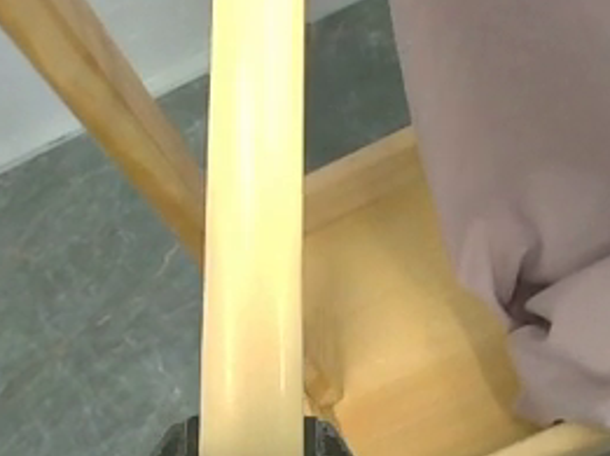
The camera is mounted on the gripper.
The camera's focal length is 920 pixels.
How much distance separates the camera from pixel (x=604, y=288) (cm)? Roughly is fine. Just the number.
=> 48
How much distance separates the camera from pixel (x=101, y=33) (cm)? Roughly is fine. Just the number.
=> 31
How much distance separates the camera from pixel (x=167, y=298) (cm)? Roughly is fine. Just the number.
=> 67
